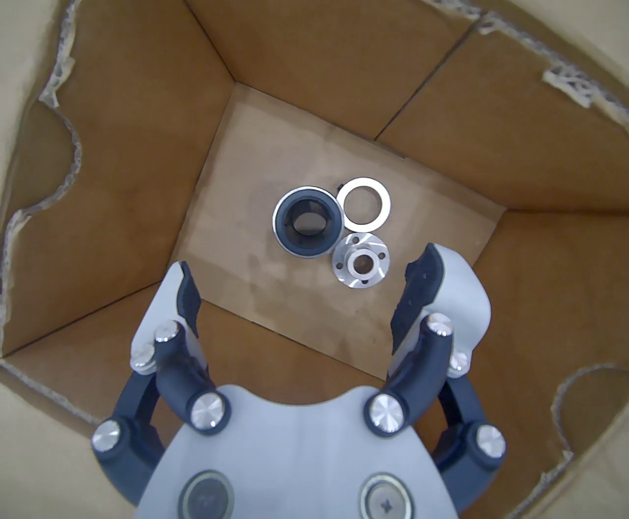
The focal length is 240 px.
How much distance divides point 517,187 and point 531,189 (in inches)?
0.40

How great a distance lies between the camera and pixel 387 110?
161 millimetres

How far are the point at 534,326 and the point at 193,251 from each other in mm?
302

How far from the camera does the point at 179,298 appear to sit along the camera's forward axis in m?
0.10

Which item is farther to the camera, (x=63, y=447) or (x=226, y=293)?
(x=226, y=293)

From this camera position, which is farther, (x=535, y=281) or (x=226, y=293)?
(x=226, y=293)

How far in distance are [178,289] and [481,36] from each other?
6.33 inches

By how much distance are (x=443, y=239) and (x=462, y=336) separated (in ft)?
0.61

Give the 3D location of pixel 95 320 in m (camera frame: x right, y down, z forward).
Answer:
(-0.157, 0.051, 0.168)

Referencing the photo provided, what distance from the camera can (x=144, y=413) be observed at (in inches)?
2.77

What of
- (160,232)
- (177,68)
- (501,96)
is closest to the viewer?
(501,96)

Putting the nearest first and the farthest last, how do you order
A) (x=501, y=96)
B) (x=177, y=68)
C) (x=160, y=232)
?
(x=501, y=96) → (x=177, y=68) → (x=160, y=232)

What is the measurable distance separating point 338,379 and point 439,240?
0.17m

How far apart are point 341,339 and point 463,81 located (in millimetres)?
237

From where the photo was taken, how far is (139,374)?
7.7cm

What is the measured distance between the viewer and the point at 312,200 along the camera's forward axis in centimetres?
16.9

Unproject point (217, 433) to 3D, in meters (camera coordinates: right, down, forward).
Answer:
(-0.020, 0.042, 0.052)

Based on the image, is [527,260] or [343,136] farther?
[343,136]

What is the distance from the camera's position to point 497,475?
12.9 cm

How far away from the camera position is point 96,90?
0.11 m

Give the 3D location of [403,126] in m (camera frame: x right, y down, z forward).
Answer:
(0.075, -0.096, 0.171)

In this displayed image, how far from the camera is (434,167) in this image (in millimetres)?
213

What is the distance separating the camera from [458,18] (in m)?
0.08
